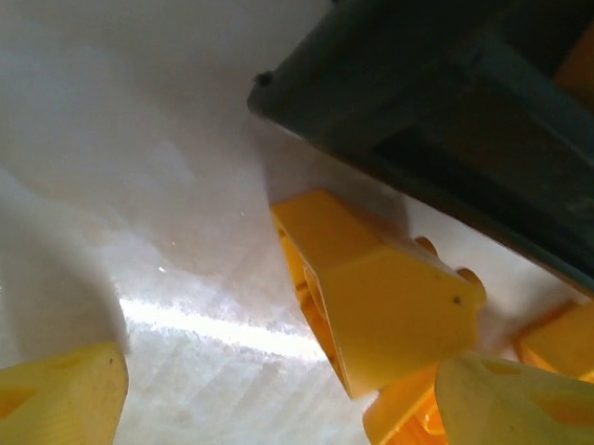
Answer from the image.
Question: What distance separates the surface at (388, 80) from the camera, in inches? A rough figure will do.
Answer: Somewhere near 2in.

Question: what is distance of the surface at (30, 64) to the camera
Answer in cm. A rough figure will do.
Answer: Around 7cm.

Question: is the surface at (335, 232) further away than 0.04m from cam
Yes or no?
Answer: yes

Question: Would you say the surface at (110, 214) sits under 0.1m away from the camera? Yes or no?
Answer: yes

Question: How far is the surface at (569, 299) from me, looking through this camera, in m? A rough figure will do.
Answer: Approximately 0.14m.

